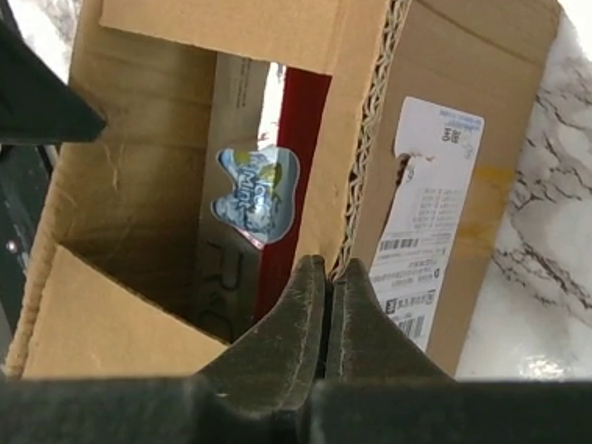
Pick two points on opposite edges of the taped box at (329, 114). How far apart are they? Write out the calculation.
True span ≈ 22.1 cm
Opposite edges: (72, 62), (518, 153)
Apparent span = sqrt((518 - 72)^2 + (153 - 62)^2) = 455 px
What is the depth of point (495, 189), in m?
0.320
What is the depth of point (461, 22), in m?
0.232
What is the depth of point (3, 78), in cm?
24.6
